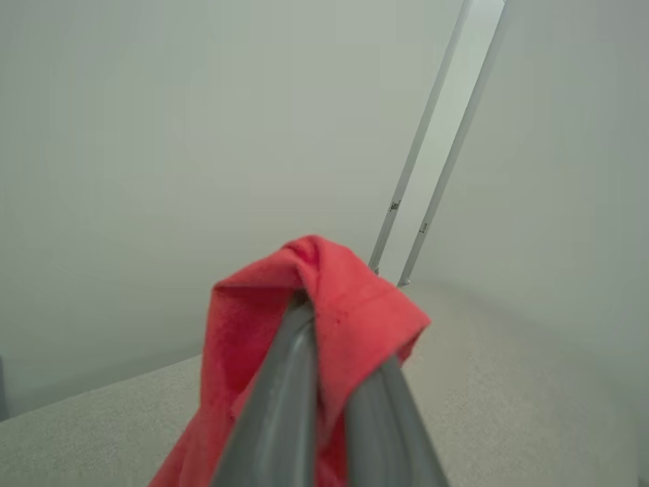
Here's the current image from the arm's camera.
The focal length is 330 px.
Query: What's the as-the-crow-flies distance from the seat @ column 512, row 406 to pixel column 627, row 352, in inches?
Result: 18.0 inches
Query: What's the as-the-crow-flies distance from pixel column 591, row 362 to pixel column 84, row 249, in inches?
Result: 44.3 inches
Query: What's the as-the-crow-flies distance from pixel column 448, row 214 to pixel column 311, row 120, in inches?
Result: 21.4 inches
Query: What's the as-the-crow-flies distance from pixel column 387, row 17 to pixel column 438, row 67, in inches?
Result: 12.7 inches
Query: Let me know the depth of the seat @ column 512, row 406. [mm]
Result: 531 millimeters
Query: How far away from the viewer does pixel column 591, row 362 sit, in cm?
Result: 79.0 centimeters
